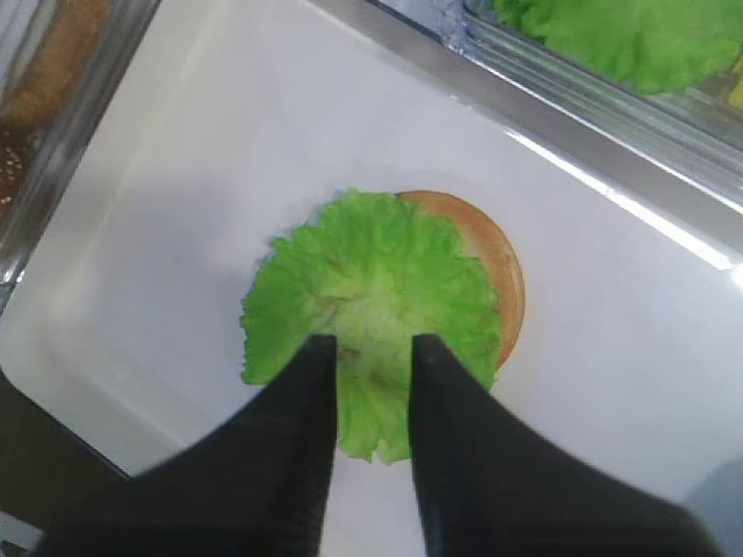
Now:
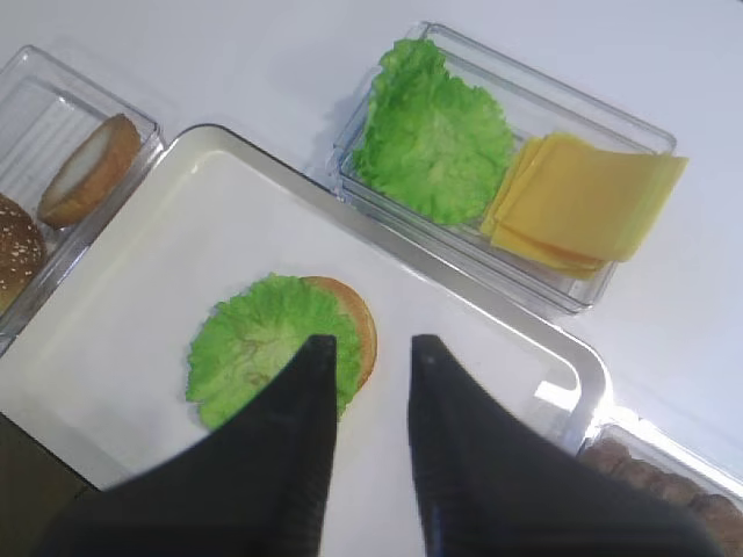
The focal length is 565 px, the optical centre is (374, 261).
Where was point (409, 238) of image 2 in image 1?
[587, 121]
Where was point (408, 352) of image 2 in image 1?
[573, 307]
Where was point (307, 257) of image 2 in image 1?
[405, 154]
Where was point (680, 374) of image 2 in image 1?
out of view
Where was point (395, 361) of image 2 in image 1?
[552, 321]
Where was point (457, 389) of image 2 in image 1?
on the gripper
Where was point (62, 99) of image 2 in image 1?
out of view
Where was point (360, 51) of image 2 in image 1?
out of view
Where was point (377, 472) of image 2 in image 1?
hidden
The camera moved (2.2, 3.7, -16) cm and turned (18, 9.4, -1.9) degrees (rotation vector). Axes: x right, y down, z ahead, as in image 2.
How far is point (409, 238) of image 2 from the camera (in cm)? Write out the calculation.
Match in image 1: (587, 121)
Lens distortion: small
Without the rotation = (587, 121) rotated by (-18, -9.4, 1.9) degrees = (483, 309)
Shift in x = 483 - 409 = 74 px
Pixels from centre = 483 - 374 = 109 px
Depth = (focal length * move right - pixels from centre * move ahead) / shift = (565 * 2.2 - 109 * (-16)) / 74 = (1243 - (-1744)) / 74 = 2987 / 74 = 40.4 cm
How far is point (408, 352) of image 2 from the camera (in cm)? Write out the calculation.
Match in image 1: (573, 307)
Lens distortion: small
Without the rotation = (573, 307) rotated by (-18, -9.4, 1.9) degrees = (480, 496)
Shift in y = 496 - 352 = 144 px
Pixels from centre = 496 - 261 = 235 px
Depth = (focal length * move down - pixels from centre * move ahead) / shift = (565 * 3.7 - 235 * (-16)) / 144 = (2090.5 - (-3760)) / 144 = 5850.5 / 144 = 40.6 cm
